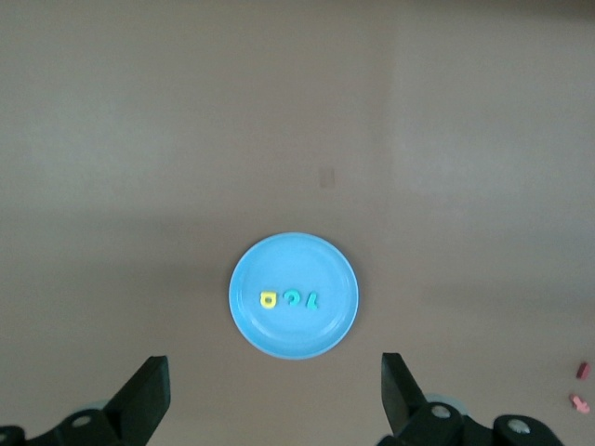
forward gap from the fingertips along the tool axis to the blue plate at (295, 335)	40.3 cm.
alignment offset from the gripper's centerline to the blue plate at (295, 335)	Right by 0.1 cm and down by 14.9 cm.
